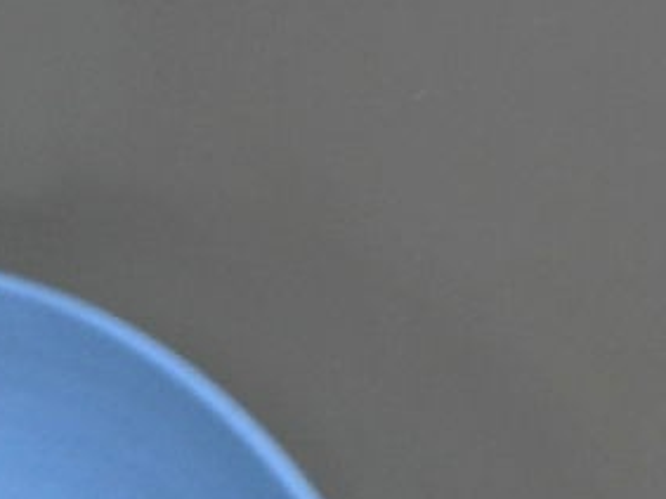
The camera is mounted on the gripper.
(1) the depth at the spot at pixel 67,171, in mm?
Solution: 258
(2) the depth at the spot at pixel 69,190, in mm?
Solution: 258
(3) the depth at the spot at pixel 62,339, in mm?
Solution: 236
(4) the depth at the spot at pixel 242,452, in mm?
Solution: 224
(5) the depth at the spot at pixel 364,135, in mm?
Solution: 237
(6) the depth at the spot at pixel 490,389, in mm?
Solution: 230
